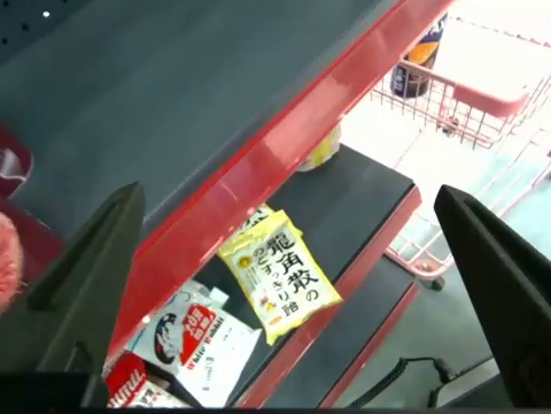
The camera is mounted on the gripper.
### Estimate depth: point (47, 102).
around 13 inches

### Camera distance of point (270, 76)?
around 11 inches

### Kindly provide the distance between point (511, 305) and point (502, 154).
around 52 inches

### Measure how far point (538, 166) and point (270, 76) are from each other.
around 48 inches

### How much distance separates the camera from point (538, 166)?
around 46 inches

